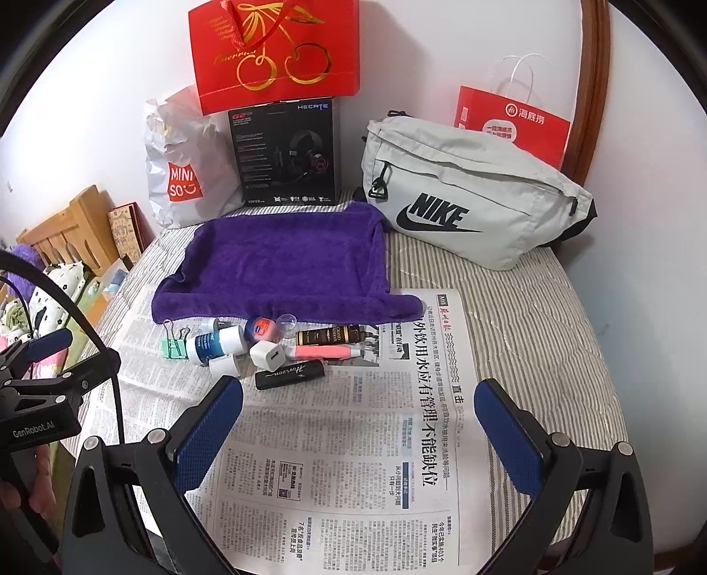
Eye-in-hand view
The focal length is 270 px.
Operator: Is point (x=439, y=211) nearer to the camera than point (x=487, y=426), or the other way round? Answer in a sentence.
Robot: Of point (x=439, y=211) and point (x=487, y=426), the one nearer the lens is point (x=487, y=426).
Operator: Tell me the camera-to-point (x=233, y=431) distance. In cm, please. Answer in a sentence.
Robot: In camera coordinates, point (x=233, y=431) has a depth of 24.4 centimetres.
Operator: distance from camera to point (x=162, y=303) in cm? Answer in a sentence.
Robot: Point (x=162, y=303) appears at a camera distance of 33.5 centimetres.
